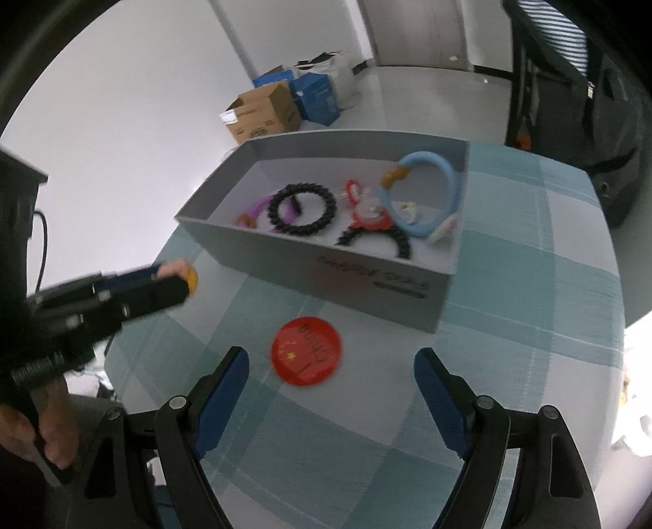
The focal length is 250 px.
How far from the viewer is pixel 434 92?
1126mm

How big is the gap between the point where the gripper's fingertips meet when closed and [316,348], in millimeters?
13

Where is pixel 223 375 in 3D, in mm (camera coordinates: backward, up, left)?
(-86, -36, 42)

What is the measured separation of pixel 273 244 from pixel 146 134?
0.995m

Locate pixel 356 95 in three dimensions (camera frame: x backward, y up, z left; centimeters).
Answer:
(-120.3, 113.0, -14.7)

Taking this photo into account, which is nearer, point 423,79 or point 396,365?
point 396,365

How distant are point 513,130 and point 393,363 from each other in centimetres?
94.8

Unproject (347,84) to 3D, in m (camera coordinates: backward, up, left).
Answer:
(-1.095, 1.126, -0.085)

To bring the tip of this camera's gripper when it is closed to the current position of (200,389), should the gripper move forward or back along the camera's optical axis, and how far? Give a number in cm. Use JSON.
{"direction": "back", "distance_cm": 5.3}

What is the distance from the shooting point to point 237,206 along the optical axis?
0.204m

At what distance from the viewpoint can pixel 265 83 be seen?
0.883 meters

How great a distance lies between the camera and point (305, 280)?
0.142 meters

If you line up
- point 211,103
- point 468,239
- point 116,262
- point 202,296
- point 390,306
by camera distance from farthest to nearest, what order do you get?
point 211,103 → point 116,262 → point 202,296 → point 468,239 → point 390,306

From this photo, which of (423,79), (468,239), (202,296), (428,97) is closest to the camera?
(468,239)

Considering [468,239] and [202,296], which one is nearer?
[468,239]

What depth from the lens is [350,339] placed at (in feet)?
0.466

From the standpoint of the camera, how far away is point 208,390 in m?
0.075

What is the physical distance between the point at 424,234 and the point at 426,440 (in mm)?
122

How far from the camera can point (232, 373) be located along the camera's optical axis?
0.091 metres

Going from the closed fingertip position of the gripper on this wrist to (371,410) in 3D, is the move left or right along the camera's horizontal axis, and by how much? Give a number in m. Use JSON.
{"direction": "right", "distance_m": 0.020}

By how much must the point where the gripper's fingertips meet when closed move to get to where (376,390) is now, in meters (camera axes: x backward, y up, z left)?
(0.006, -0.020, -0.022)

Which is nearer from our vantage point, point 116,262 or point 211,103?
point 116,262

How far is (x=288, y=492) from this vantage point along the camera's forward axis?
0.336ft

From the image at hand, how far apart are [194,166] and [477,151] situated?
1.050 meters

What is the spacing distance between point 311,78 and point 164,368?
4.283 feet

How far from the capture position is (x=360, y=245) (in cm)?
17.0

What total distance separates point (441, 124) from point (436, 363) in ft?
4.007
